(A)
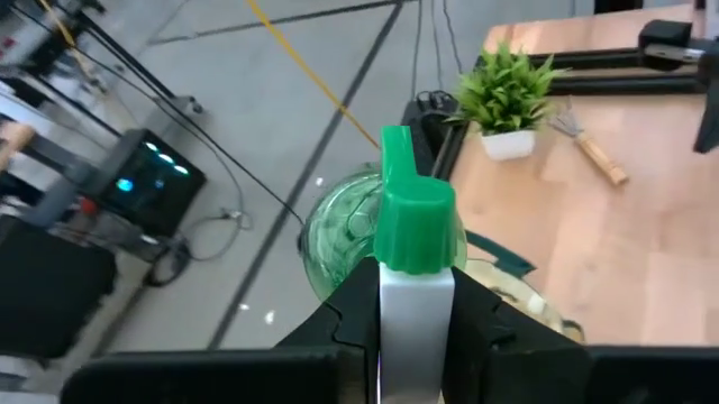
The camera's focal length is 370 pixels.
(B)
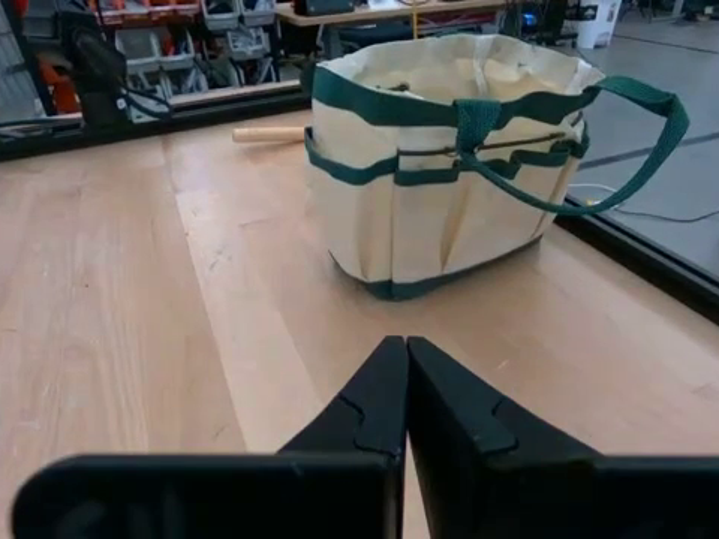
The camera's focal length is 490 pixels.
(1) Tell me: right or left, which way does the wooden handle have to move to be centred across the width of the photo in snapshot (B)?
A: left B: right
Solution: B
